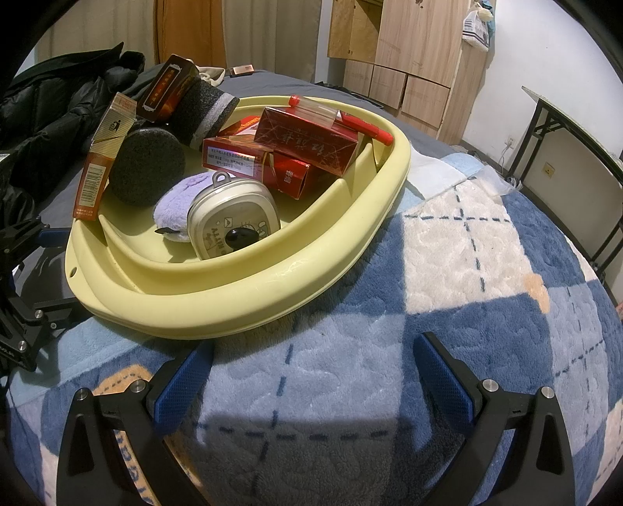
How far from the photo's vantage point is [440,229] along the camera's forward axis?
0.15 meters

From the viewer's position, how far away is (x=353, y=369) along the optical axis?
3.78 inches

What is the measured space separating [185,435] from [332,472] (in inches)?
2.51

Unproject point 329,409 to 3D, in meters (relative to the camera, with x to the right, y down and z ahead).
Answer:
(0.005, 0.059, 0.086)

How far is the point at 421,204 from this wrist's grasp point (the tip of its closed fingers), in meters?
0.11

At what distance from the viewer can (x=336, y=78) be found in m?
2.24

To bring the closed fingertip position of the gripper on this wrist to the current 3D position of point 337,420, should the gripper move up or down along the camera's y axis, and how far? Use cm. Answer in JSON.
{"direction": "down", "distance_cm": 2.6}

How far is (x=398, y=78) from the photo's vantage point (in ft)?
5.22

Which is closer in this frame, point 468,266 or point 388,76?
point 468,266

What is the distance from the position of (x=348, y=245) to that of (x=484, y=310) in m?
0.09

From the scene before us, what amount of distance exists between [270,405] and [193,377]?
3.4 cm

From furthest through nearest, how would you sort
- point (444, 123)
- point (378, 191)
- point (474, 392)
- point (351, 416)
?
point (444, 123)
point (378, 191)
point (351, 416)
point (474, 392)

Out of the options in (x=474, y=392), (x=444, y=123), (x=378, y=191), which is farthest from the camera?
(x=444, y=123)

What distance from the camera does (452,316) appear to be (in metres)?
0.11

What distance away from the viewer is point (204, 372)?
9.1cm

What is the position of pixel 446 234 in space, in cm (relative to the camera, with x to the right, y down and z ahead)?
(8.5, -2.0, 14.3)

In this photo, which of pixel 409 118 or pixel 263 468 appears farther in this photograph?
pixel 409 118

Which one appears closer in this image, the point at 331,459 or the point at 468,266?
the point at 331,459

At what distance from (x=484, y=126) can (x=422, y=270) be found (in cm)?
253.5

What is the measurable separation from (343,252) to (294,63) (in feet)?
9.22

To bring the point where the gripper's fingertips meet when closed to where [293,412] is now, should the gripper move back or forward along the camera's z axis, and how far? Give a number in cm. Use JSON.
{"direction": "back", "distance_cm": 4.4}

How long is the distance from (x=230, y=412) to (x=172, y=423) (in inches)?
1.07

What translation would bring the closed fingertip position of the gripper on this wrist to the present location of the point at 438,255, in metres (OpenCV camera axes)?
(0.072, -0.042, 0.004)

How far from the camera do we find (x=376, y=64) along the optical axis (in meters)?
1.67

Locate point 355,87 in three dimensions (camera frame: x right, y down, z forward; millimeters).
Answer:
(409, -1879, 2064)

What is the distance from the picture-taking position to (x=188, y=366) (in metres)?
0.08

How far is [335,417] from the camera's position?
0.08 metres
